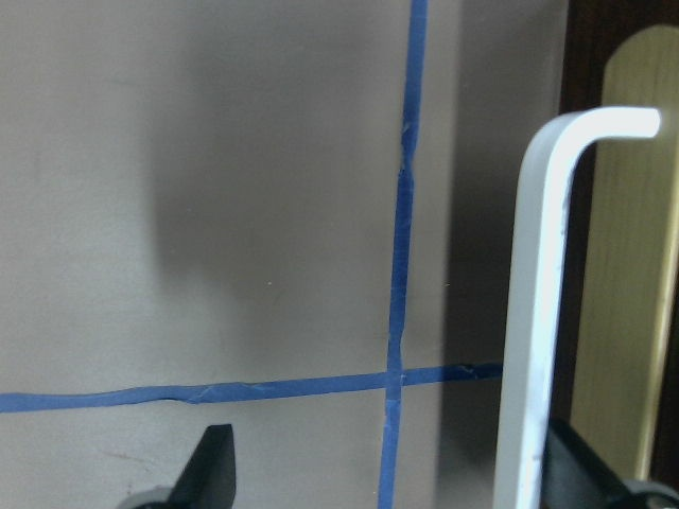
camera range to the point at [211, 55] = 240 millimeters
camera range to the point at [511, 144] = 295 millimeters
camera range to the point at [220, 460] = 131 millimeters
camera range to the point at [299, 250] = 269 millimeters
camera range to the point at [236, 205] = 255 millimeters
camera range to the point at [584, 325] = 191 millimeters
